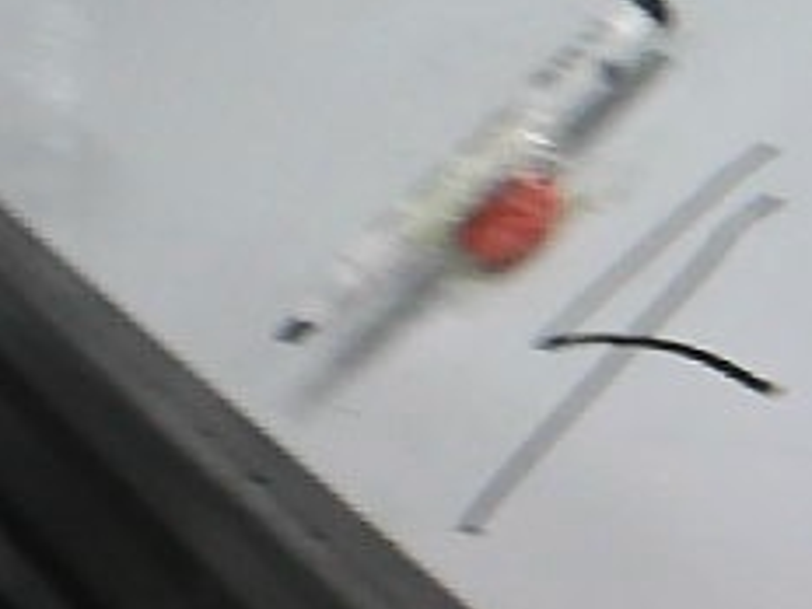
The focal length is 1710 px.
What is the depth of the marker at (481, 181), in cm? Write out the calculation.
Real size ≈ 12.0 cm
Edge pixels: (335, 321), (667, 5)
Size in pixels = √((667 − 335)² + (321 − 5)²) = 458 px
Depth = focal length × real size ÷ size in pixels = 1710 × 12.0 ÷ 458 = 44.8 cm
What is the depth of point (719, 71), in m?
0.446
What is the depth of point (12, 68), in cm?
64.6
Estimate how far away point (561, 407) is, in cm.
40.4
